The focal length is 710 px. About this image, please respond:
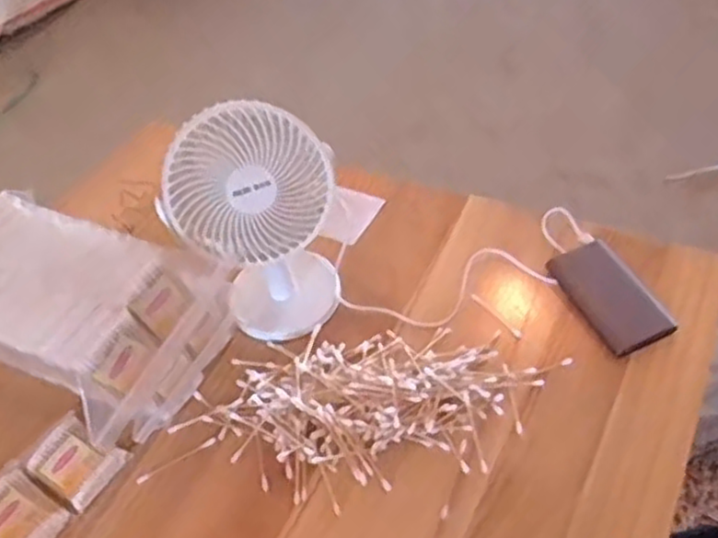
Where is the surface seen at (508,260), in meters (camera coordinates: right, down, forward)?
(0.162, -0.009, 0.755)

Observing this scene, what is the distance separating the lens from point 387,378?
0.638m

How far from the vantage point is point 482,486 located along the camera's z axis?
0.589 meters

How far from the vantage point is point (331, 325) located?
29.21 inches

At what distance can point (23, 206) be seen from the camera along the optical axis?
26.66 inches

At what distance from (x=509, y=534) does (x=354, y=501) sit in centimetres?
13.3

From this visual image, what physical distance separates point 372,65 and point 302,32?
0.732 ft

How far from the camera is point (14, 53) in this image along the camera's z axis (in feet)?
7.352

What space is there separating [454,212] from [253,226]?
27.5cm

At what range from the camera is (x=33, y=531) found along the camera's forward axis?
0.610 m

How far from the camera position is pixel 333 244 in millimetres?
802

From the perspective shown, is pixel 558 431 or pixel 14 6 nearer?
pixel 558 431

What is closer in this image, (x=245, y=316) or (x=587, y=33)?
(x=245, y=316)

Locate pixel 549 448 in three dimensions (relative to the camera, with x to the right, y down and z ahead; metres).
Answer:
(0.171, 0.161, 0.616)

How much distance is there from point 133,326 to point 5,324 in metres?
0.101

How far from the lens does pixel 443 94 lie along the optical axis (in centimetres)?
187.2

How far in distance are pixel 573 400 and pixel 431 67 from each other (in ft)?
4.562

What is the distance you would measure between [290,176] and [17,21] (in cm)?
190.2

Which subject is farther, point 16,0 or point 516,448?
point 16,0

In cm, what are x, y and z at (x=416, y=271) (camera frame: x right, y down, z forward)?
(6.7, 0.3, 80.0)

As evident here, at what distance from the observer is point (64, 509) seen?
0.624 metres

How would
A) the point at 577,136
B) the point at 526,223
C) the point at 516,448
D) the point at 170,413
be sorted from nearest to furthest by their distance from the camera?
1. the point at 516,448
2. the point at 170,413
3. the point at 526,223
4. the point at 577,136

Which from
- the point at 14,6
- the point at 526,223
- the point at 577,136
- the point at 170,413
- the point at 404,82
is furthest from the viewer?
the point at 14,6
